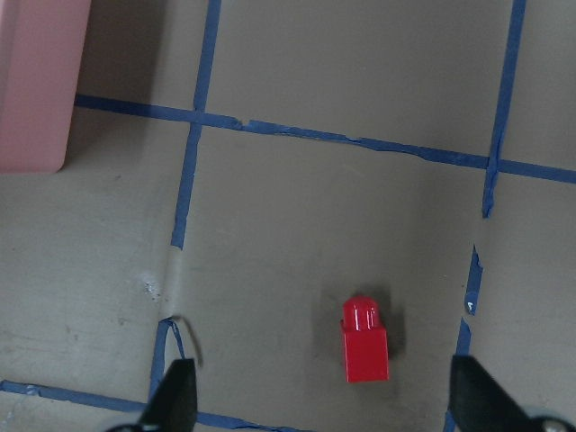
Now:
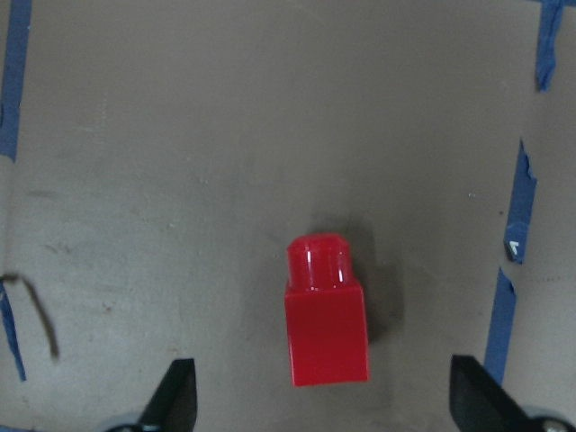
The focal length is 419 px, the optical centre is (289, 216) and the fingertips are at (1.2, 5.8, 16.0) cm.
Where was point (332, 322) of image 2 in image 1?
[369, 348]
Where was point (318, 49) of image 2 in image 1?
[359, 192]
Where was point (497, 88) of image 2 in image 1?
[460, 216]
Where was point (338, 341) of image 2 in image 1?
[373, 358]
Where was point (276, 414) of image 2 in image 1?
[332, 400]
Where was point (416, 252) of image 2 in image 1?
[413, 307]
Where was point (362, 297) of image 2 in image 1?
[385, 334]
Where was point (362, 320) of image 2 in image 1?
[385, 347]
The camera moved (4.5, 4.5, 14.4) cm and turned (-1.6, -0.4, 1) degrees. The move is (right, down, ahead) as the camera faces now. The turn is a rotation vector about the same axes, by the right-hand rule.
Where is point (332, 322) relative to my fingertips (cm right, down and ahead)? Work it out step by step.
In image 1: (369, 348)
Lens distortion: small
With the camera's turn undone = (369, 348) rotated by (1.6, 0.4, -1) degrees = (374, 334)
Shift in x = 374 - 332 = 42 px
Pixels from centre = 374 - 289 = 85 px
Depth = (focal length * move right - pixels from centre * move ahead) / shift = (419 * 4.5 - 85 * 14.4) / 42 = (1885.5 - 1224) / 42 = 661.5 / 42 = 15.8 cm
Right of the camera = (x - centre x) * depth / focal length = (332 - 289) * 15.8 / 419 = 1.6 cm
Down from the camera = (y - centre y) * depth / focal length = (322 - 216) * 15.8 / 419 = 4.0 cm
From the fingertips = (right, down, depth) - fingertips = (1.6, 4.0, 15.8) - (1.2, 5.8, 16.0) = (0.4, -1.8, -0.2) cm
Between the fingers? maybe
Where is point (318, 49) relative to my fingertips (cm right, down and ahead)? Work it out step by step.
In image 1: (359, 192)
Lens distortion: small
With the camera's turn undone = (359, 192) rotated by (1.6, 0.4, -1) degrees = (362, 179)
Shift in y = 179 - 49 = 130 px
Pixels from centre = 179 - 216 = -37 px
Depth = (focal length * move down - pixels from centre * move ahead) / shift = (419 * 4.5 - (-37) * 14.4) / 130 = (1885.5 - (-532.8)) / 130 = 2418.3 / 130 = 18.6 cm
Right of the camera = (x - centre x) * depth / focal length = (318 - 289) * 18.6 / 419 = 1.3 cm
Down from the camera = (y - centre y) * depth / focal length = (49 - 216) * 18.6 / 419 = -7.4 cm
From the fingertips = (right, down, depth) - fingertips = (1.3, -7.4, 18.6) - (1.2, 5.8, 16.0) = (0.1, -13.2, 2.6) cm
Between the fingers? no
